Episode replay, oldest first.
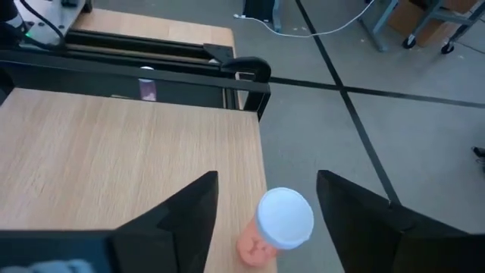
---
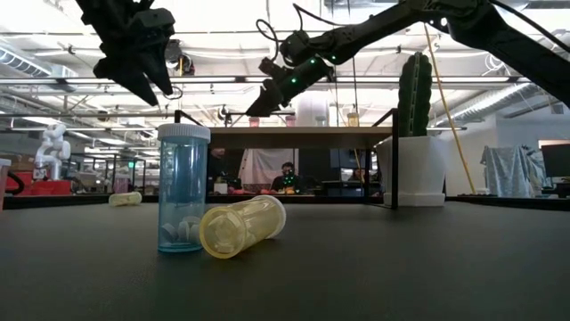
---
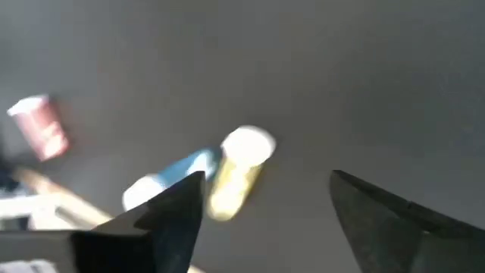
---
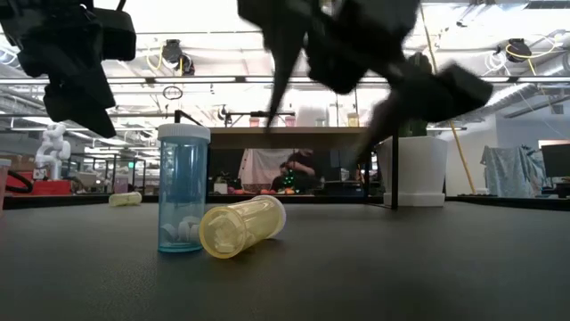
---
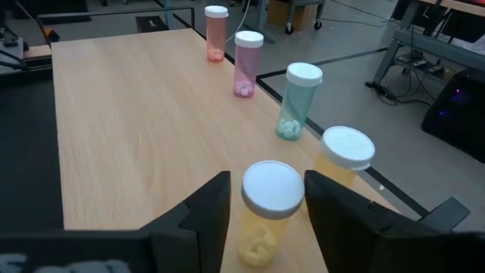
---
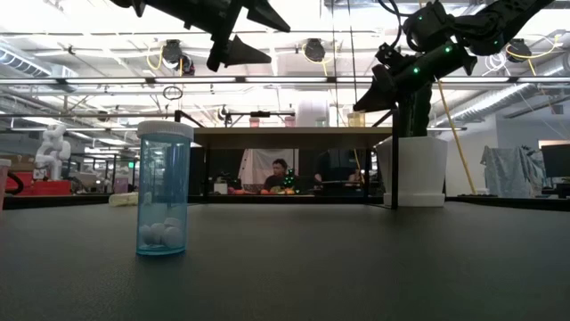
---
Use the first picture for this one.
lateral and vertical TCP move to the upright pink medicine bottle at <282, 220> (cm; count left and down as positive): -1, 2
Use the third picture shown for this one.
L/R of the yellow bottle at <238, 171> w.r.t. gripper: left
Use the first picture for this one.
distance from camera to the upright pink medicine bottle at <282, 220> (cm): 11
